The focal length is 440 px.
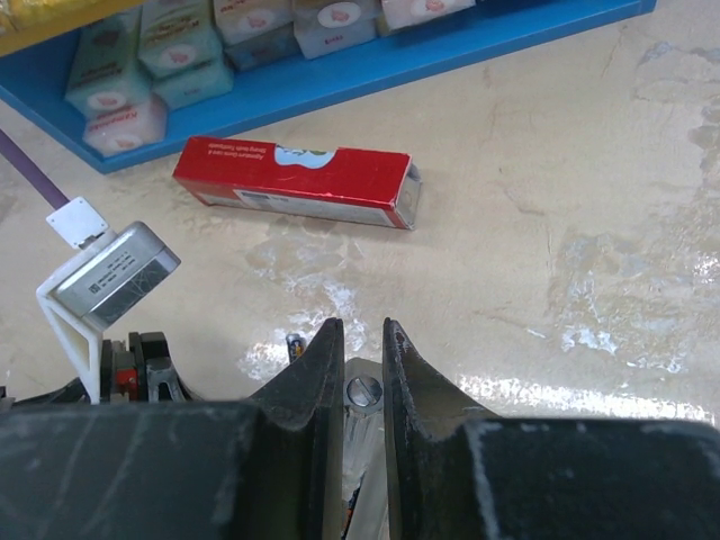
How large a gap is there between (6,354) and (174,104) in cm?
26.9

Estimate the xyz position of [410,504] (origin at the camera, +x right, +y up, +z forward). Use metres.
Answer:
(0.006, -0.032, 0.062)

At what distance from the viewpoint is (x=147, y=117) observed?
1.303 feet

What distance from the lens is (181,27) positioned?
1.246ft

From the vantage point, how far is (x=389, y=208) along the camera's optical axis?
11.08 inches

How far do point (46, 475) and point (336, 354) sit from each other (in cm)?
8.1

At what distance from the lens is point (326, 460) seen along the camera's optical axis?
76mm

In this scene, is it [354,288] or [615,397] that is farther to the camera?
[354,288]

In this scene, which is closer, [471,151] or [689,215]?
[689,215]

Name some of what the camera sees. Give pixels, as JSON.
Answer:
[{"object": "clear-handled screwdriver", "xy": [359, 447]}]

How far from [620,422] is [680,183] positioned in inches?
12.34

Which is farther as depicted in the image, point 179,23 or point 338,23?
point 179,23

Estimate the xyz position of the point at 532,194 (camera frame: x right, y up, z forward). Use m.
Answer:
(0.113, 0.057, 0.305)

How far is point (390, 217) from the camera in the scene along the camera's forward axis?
296mm

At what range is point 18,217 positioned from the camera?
1.470ft

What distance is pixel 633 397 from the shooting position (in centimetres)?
24.1

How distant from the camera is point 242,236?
359 mm

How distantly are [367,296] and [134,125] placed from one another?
27.2 cm
